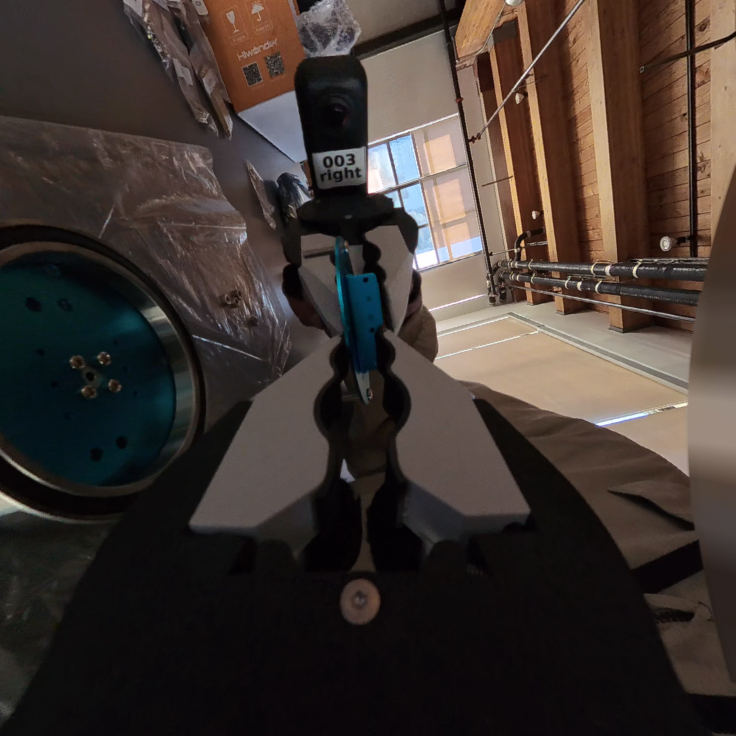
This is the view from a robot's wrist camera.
The distance between the lens and the orange box @ (243,28) is 32.0 cm.
In this photo, of the spot at (447,724) and the gray table @ (73,28), the more distant one is the gray table @ (73,28).
The photo places the spot at (526,384) at a depth of 337.1 cm.
